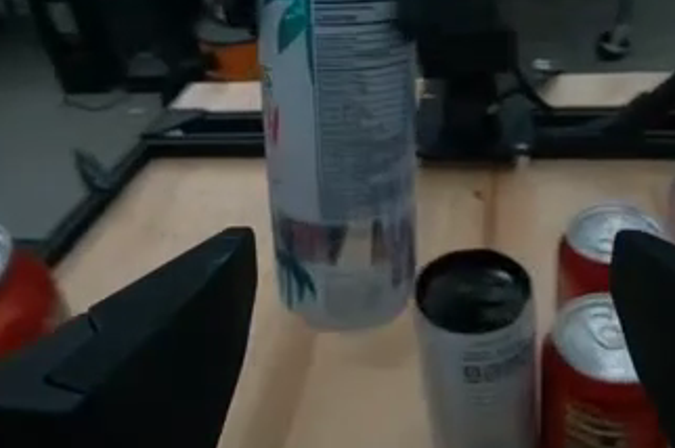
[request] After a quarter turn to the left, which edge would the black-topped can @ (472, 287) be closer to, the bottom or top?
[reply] Top.
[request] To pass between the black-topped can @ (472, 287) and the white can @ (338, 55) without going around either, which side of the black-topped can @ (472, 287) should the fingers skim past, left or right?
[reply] Left.
